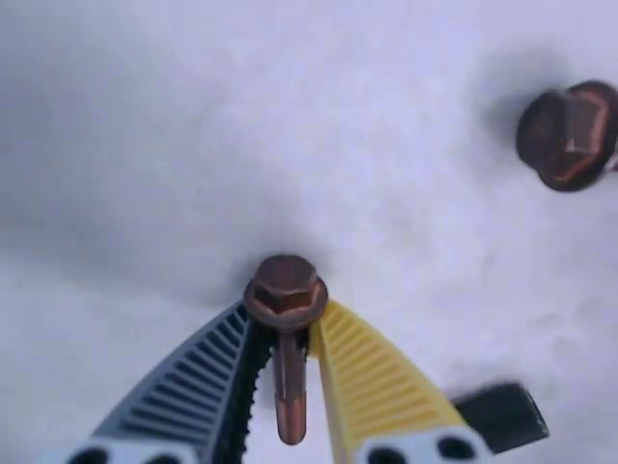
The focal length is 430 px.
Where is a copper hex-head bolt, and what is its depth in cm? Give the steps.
Pixel: (567, 130)
Endpoints: (567, 89), (567, 190)
Size in the image = 190 − 89 = 101 px
Real size ≈ 2.0 cm
Depth = focal length × real size ÷ size in the image = 430 × 2.0 ÷ 101 = 8.5 cm
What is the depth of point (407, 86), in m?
0.089
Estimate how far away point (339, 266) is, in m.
0.117
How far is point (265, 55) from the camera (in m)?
0.086
